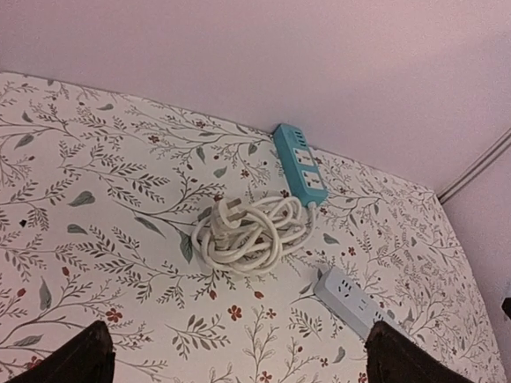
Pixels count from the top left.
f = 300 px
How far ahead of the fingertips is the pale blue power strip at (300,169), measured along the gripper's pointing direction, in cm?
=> Close to 37.6cm.
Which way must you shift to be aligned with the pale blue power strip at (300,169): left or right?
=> Right for the pale blue power strip at (300,169).
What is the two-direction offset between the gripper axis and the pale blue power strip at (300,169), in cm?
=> It's 9.7cm to the right and 8.1cm down in the gripper's frame.
